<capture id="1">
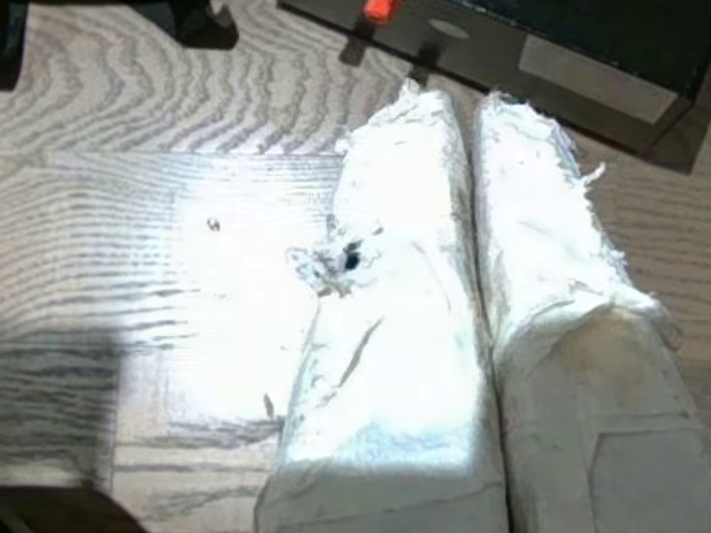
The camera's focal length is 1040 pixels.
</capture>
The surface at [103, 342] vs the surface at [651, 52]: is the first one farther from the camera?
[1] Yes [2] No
[1]
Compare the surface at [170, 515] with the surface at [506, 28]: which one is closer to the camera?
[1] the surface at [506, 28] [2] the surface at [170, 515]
[1]
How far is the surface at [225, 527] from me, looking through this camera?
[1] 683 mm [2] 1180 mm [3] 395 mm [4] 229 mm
[1]
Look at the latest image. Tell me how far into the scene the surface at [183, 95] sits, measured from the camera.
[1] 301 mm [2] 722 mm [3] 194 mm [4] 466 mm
[2]
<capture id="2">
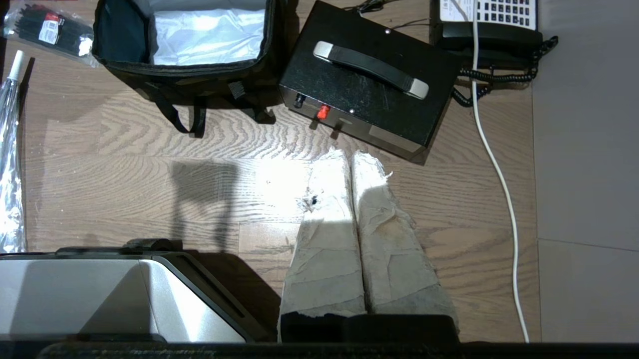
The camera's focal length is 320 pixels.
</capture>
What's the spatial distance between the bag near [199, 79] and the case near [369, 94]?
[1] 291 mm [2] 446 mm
[1]
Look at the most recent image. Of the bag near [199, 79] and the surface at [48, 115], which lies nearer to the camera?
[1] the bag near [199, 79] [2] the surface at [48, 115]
[1]
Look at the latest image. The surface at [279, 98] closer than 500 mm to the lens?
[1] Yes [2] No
[2]
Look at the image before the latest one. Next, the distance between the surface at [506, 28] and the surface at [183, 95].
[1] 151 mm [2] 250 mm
[2]
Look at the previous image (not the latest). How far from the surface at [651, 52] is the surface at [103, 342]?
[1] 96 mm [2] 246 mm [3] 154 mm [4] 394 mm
[4]
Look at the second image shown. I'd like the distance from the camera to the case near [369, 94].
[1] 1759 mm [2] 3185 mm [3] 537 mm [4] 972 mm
[3]
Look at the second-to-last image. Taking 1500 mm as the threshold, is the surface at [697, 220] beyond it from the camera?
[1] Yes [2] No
[2]
